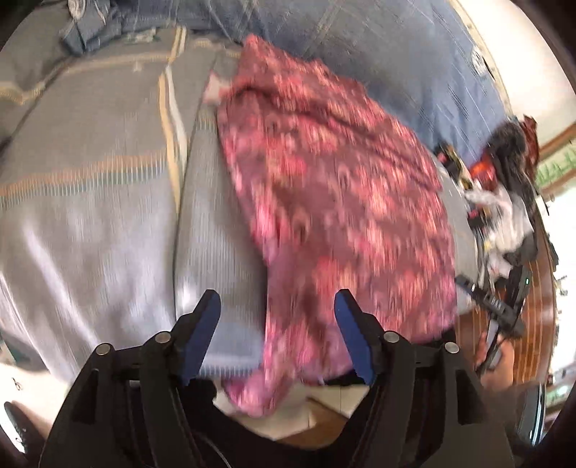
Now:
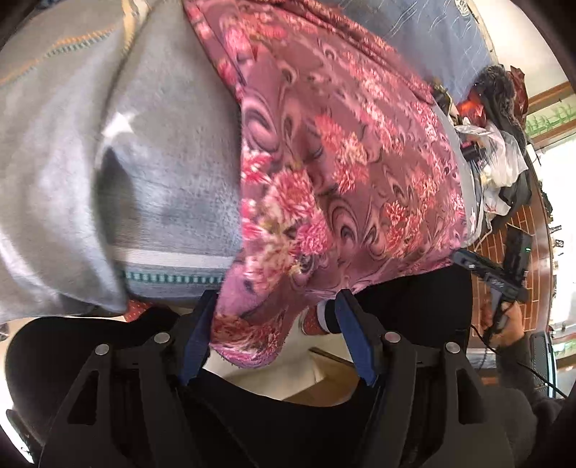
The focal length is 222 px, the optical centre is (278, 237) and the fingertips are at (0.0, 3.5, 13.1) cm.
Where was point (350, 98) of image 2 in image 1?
[353, 231]
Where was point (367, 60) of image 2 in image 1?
[379, 164]
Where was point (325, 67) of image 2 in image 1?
[336, 204]
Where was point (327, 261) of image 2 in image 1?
[318, 361]
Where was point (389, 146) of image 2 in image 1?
[381, 267]
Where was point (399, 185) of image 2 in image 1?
[382, 302]
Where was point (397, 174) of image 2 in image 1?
[383, 290]
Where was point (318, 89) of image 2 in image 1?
[327, 235]
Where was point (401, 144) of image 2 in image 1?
[394, 259]
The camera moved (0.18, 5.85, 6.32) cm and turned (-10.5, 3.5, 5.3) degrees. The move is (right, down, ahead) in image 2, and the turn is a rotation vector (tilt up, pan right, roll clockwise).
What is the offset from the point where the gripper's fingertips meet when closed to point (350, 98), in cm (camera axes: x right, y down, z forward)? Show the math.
In image 1: (353, 231)
Lens distortion: too large to triangulate
Depth: about 14.3 cm
Right of the camera: about 5.6 cm
Down from the camera: about -10.9 cm
Offset = (right, down, depth) - fingertips = (5.6, -10.9, 14.3) - (0.0, 3.5, 13.1) = (5.6, -14.4, 1.2) cm
Between the fingers? no
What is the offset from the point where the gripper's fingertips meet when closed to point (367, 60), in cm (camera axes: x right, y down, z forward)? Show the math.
In image 1: (379, 164)
Lens distortion: too large to triangulate
Depth: about 18.2 cm
Right of the camera: about 10.4 cm
Down from the camera: about -20.7 cm
Offset = (right, down, depth) - fingertips = (10.4, -20.7, 18.2) - (0.0, 3.5, 13.1) = (10.4, -24.2, 5.1) cm
Between the fingers? no
